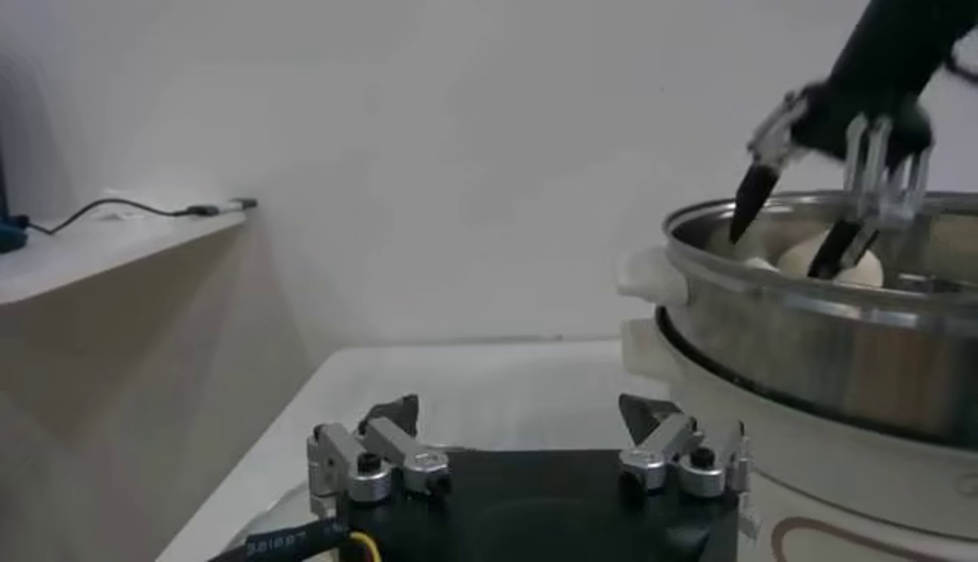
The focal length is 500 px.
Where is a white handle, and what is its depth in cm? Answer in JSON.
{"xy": [650, 280], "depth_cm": 33.7}
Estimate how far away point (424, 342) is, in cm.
72.3
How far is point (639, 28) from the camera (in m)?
0.572
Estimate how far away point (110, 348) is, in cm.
78.0
